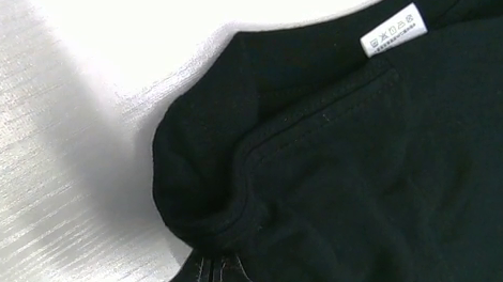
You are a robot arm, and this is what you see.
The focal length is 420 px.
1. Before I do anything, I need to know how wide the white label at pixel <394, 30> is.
About 10 mm.
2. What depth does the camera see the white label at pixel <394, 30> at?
About 161 mm.
